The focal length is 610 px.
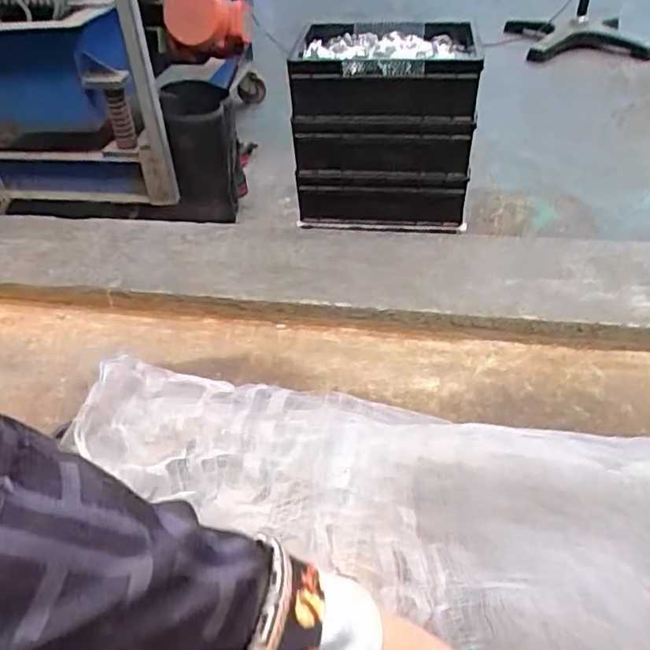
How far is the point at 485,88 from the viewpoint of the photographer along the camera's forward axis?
1881 millimetres

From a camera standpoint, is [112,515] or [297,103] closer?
[112,515]

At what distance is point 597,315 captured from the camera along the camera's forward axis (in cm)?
86.0

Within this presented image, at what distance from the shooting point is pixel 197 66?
1685mm

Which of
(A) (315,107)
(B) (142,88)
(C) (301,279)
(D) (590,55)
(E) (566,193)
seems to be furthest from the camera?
(D) (590,55)

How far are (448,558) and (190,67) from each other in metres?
1.61

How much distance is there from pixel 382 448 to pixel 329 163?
2.347 feet

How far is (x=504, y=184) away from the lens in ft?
4.99

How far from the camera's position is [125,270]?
1.04 metres

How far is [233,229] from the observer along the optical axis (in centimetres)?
109.3

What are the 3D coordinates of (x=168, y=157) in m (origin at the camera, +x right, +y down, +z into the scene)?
(-0.336, -0.358, 1.305)

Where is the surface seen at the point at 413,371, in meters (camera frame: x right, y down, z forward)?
(0.127, 0.067, 0.871)

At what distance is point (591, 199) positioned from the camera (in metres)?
1.48

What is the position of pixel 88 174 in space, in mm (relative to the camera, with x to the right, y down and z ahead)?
(-509, -325, 1312)

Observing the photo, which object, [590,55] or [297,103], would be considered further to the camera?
[590,55]

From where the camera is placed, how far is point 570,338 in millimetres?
873

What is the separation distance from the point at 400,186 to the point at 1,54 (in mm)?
766

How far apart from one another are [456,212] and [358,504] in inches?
30.82

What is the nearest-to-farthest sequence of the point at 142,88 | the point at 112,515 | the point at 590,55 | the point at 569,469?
1. the point at 112,515
2. the point at 569,469
3. the point at 142,88
4. the point at 590,55

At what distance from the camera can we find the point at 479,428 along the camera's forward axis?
581 millimetres

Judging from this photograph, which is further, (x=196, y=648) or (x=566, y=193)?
(x=566, y=193)

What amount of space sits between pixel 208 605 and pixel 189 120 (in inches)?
47.79

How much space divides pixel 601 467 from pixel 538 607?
16.0 cm
